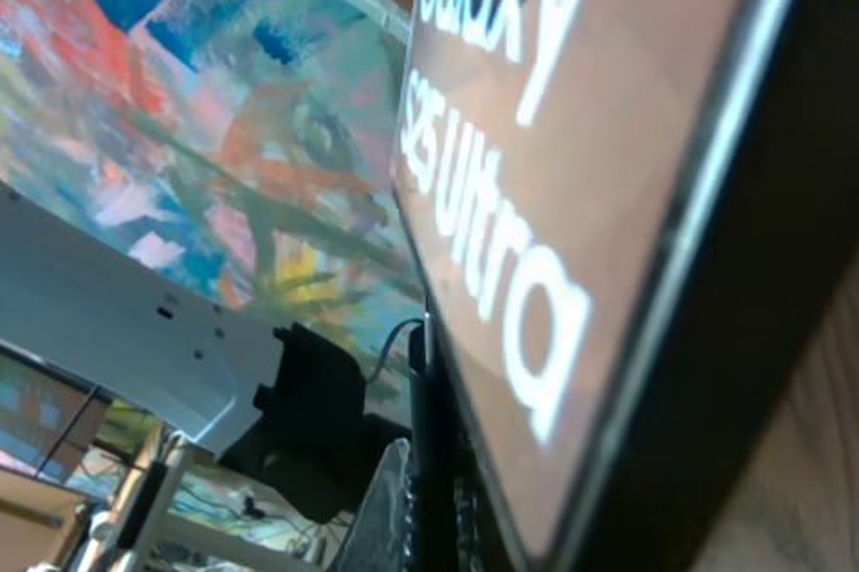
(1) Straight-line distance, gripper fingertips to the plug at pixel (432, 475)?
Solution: 0.7 inches.
